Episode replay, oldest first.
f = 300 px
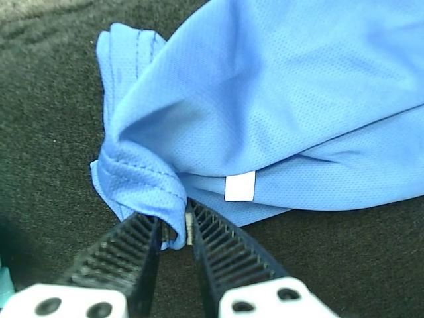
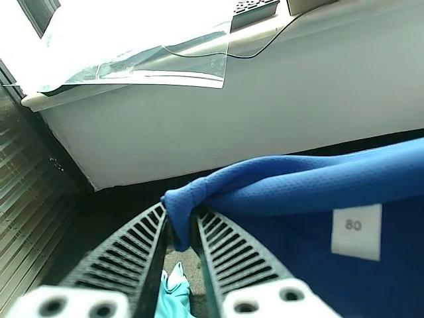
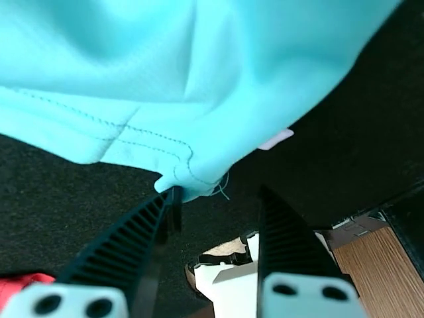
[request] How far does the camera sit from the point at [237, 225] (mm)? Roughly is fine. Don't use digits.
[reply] two hundred one millimetres
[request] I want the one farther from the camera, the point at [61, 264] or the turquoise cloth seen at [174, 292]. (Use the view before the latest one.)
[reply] the point at [61, 264]
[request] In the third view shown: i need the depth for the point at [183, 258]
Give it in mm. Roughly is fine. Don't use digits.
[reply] two hundred thirty-one millimetres
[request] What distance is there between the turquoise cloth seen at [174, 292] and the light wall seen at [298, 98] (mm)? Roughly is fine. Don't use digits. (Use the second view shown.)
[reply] four hundred fifteen millimetres
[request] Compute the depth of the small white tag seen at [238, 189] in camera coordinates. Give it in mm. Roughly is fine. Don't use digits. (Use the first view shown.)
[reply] one hundred fifty-two millimetres
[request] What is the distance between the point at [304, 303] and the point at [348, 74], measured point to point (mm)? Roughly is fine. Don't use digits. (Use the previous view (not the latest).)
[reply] five hundred sixty-six millimetres
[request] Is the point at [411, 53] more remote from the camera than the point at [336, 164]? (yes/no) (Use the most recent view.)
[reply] no
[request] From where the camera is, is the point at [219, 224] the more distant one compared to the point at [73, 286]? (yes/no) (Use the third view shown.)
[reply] yes
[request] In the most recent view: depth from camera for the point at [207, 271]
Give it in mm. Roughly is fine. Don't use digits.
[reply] two hundred forty-two millimetres
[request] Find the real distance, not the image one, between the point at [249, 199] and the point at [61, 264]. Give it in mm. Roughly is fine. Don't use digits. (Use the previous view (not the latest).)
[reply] six hundred twenty millimetres
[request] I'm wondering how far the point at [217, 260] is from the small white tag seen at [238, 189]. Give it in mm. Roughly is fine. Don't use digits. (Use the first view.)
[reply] sixty-three millimetres
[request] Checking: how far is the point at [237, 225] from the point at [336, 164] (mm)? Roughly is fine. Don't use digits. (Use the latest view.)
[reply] seventy-five millimetres
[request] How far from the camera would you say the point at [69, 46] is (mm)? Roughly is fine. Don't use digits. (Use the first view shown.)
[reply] one hundred fifty-eight millimetres
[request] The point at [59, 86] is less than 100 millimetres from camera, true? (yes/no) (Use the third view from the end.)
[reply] no
